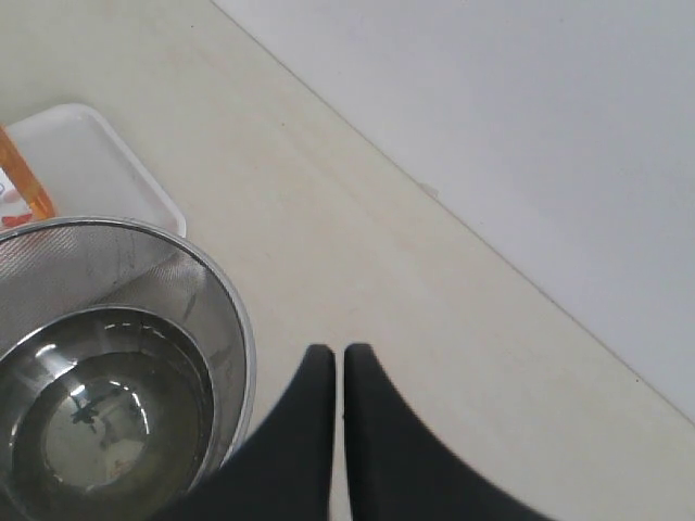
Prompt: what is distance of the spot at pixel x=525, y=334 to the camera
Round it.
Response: 43 centimetres

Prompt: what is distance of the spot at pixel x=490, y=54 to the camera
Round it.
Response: 36 centimetres

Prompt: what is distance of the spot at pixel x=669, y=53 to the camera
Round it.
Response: 28 centimetres

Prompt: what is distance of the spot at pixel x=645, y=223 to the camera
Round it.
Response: 34 centimetres

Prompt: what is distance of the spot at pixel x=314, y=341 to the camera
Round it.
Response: 40 centimetres

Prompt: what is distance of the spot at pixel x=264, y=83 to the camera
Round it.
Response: 55 centimetres

